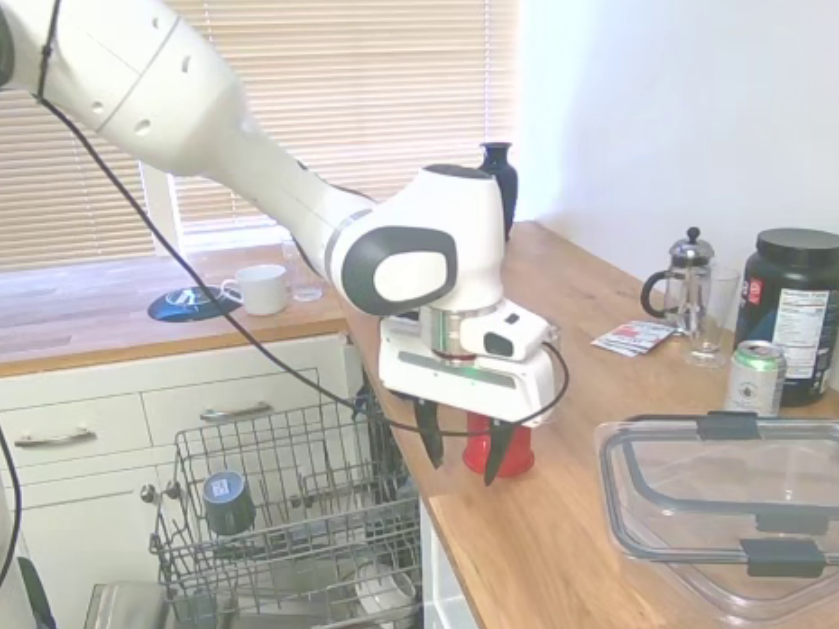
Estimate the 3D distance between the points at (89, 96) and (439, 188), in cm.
29.7
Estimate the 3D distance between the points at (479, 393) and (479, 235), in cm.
17.3
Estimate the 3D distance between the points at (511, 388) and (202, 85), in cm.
40.1
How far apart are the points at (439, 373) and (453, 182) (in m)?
0.214
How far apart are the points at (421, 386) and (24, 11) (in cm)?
49.6
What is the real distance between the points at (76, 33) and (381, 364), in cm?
44.9
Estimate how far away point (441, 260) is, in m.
0.639
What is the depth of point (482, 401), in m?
0.738
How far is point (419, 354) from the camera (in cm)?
76.6
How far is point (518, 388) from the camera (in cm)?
70.6
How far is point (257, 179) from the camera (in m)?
0.667
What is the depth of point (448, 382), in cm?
75.5
